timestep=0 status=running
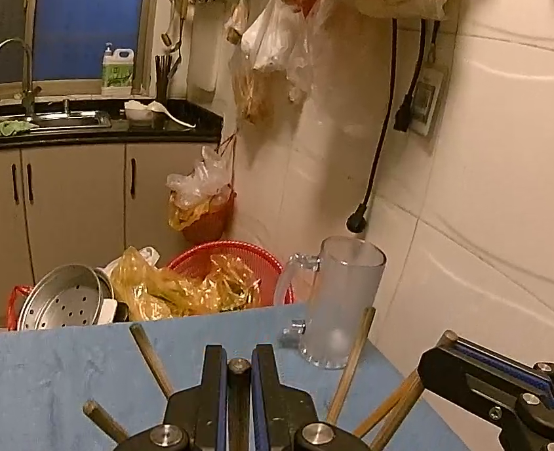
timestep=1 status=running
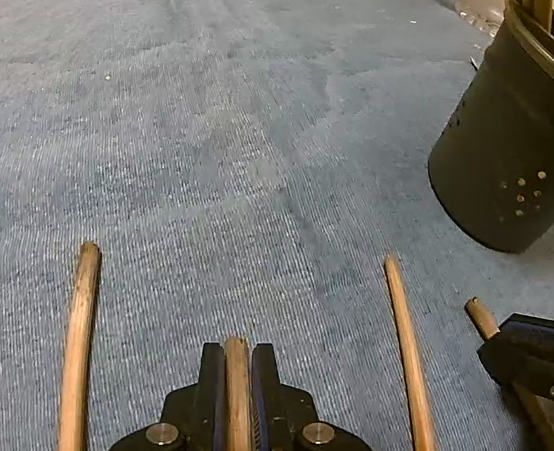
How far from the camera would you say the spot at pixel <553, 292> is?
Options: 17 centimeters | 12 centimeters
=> 17 centimeters
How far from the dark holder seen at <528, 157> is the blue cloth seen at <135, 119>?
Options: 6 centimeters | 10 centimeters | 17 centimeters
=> 17 centimeters
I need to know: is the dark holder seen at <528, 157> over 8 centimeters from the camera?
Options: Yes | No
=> Yes
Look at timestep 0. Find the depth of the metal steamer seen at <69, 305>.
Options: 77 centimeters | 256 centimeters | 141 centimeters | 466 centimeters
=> 77 centimeters
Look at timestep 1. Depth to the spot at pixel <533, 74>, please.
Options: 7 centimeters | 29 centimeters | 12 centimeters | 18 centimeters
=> 12 centimeters
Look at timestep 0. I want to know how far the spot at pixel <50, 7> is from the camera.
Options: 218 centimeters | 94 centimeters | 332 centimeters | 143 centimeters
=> 143 centimeters
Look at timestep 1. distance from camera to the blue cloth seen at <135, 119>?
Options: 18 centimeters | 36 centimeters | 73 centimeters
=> 18 centimeters
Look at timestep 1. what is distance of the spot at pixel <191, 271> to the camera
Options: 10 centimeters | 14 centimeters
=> 14 centimeters
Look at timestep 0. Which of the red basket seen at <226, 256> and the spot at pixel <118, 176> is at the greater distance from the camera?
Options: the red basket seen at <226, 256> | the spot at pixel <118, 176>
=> the spot at pixel <118, 176>
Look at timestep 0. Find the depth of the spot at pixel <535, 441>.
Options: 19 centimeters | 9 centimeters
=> 9 centimeters
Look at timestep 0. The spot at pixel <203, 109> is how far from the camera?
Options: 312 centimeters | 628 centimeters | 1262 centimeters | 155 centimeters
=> 155 centimeters
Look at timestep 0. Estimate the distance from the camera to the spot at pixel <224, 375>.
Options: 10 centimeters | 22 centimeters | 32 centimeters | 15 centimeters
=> 10 centimeters
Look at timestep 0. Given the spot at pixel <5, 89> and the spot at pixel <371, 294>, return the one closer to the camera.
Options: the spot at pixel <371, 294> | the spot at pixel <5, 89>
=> the spot at pixel <371, 294>
